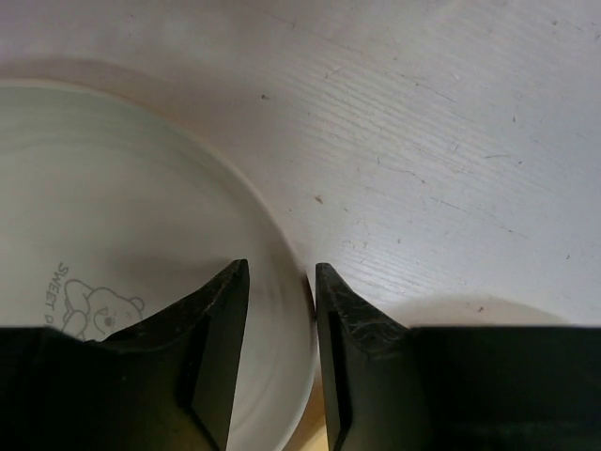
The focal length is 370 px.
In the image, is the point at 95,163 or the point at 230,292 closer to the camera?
the point at 230,292

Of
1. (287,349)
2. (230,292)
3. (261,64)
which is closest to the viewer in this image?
(230,292)

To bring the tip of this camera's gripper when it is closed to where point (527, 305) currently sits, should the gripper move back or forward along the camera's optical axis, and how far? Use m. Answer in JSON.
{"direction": "forward", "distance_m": 0.026}

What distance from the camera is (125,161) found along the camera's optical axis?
0.15 metres

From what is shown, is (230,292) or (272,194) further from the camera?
(272,194)

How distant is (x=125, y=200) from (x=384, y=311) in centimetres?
12.5

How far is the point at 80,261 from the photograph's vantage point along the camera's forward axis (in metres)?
0.16

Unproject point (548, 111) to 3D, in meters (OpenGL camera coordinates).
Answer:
(0.107, 0.049, -0.152)

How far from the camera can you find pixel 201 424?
0.287ft

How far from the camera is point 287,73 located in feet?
0.48

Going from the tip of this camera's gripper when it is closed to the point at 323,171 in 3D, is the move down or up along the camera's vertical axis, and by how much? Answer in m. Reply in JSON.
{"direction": "up", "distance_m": 0.041}

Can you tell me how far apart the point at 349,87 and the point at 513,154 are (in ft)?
0.25

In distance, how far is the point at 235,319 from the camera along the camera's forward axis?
0.13 metres

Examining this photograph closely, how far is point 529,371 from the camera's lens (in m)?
0.03

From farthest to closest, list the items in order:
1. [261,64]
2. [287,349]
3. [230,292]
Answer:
[287,349], [261,64], [230,292]

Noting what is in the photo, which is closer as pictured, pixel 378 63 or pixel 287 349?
pixel 378 63

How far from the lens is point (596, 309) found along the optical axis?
0.18 metres

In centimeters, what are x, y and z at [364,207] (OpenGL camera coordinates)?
(3.1, 1.0, -16.1)

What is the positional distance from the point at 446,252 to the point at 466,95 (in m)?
0.07

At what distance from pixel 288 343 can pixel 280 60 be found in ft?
0.39

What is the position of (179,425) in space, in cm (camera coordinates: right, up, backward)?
(-2.3, -4.0, -7.4)

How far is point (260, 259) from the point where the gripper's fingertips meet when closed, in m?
0.01

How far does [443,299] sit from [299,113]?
108 millimetres

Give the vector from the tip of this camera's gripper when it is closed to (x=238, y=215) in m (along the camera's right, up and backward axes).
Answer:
(-0.018, 0.022, -0.005)

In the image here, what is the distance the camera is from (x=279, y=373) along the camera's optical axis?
0.17 metres

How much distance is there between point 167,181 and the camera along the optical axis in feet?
0.49

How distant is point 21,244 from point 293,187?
0.12 m
